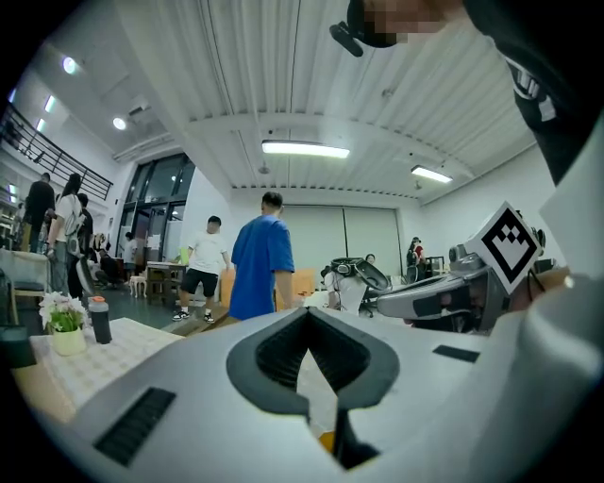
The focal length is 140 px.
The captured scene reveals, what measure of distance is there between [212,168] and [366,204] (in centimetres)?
356.7

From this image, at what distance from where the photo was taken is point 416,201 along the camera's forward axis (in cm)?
377.3

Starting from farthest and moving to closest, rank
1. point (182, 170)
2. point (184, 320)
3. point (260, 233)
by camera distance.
point (182, 170), point (184, 320), point (260, 233)

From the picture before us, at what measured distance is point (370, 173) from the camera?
2715 millimetres

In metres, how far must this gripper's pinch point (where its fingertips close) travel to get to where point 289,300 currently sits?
0.718

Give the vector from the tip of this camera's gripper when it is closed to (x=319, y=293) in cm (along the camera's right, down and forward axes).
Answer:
(26.8, 99.7, 234.5)

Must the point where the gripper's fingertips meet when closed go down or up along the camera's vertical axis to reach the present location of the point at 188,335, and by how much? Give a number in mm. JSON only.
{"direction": "down", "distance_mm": 1116}

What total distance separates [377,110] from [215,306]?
416.0 centimetres

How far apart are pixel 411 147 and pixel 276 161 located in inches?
90.16

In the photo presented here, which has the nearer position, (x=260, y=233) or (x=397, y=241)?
(x=260, y=233)

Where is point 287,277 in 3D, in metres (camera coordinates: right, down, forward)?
(-0.091, 0.229, 0.753)

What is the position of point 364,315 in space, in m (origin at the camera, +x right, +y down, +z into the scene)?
(1.186, 1.568, 2.459)

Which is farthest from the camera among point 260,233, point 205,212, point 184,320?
point 205,212

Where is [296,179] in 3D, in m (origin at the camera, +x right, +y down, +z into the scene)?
(-0.160, -1.227, 2.991)

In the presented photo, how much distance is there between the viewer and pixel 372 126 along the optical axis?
62.93 inches

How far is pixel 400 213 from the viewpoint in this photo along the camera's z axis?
3.616m

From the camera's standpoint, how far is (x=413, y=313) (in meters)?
0.117

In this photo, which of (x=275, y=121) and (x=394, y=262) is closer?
(x=275, y=121)

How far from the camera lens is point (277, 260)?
750 millimetres

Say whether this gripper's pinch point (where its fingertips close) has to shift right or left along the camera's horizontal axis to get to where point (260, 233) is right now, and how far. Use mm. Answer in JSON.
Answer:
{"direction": "left", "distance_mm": 273}

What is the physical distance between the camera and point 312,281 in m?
2.932

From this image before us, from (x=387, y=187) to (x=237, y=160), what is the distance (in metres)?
3.468

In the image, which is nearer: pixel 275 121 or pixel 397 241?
pixel 275 121

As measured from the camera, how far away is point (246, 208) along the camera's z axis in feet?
10.445

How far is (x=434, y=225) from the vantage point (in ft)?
10.833

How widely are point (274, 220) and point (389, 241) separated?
3.741m

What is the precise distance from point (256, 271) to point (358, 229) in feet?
10.735
